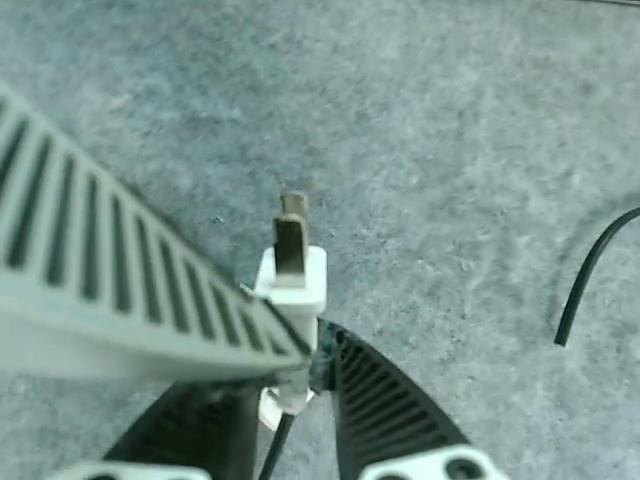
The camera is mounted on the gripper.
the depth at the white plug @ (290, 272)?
That's 8.3 cm.

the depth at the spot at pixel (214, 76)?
That's 19.1 cm.

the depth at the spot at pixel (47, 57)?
That's 19.1 cm.

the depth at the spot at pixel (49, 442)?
That's 16.1 cm.

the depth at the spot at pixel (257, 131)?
That's 18.6 cm.

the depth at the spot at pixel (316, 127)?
That's 18.8 cm.

